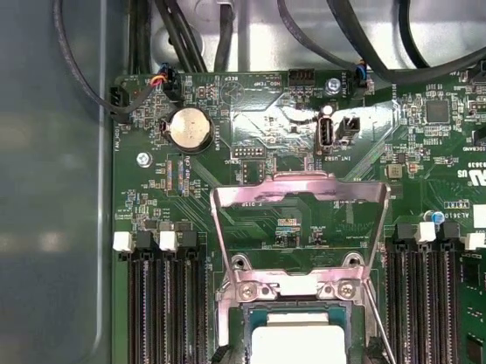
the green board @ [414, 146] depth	17 cm
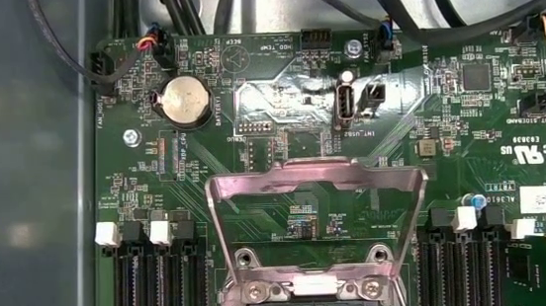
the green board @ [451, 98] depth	17 cm
